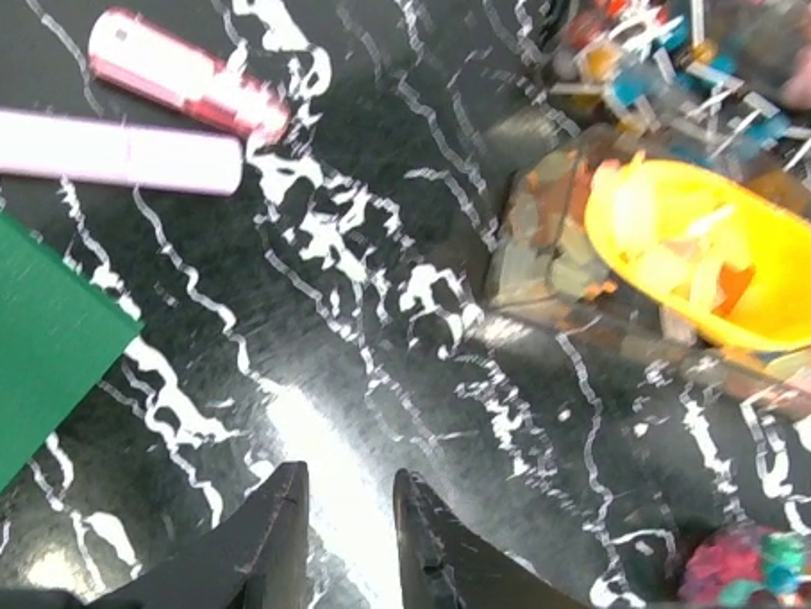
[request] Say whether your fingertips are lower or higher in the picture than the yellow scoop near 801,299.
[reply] Lower
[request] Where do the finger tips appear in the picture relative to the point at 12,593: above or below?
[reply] Above
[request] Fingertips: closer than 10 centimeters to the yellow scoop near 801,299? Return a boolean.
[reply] False
